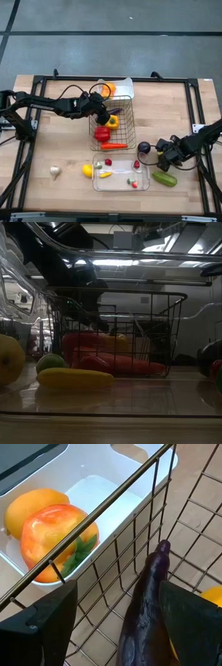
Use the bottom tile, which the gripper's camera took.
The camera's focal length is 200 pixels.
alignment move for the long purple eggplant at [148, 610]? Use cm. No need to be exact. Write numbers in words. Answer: three centimetres to the right / four centimetres down
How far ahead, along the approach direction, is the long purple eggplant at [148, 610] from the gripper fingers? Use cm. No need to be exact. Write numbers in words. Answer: three centimetres
